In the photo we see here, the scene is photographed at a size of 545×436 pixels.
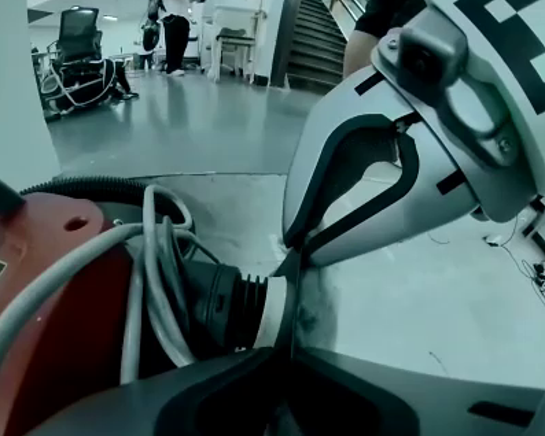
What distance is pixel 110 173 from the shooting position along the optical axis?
1.236ft

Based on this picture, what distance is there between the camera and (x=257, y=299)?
118 millimetres

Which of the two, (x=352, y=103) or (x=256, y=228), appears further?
(x=256, y=228)

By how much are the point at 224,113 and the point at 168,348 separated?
3.020ft

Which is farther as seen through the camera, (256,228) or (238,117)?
(238,117)

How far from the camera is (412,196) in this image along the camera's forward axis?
0.09m

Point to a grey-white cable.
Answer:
(139, 302)

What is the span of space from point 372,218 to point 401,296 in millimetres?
232

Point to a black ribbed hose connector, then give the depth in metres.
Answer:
(224, 305), 0.107 metres

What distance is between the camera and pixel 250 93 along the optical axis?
1.37 meters

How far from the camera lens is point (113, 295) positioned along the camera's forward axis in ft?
0.24

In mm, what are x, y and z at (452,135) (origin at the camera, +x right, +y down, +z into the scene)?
(84, -42, 78)

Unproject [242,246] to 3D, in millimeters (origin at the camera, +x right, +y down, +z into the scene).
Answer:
(-43, 40, 293)

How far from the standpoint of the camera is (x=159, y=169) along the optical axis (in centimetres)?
40.9

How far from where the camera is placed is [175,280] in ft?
0.32

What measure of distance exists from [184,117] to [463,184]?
0.87 m

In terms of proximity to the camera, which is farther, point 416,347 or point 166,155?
point 166,155

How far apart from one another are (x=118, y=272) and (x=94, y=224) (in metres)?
0.03

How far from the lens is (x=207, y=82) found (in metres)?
1.69
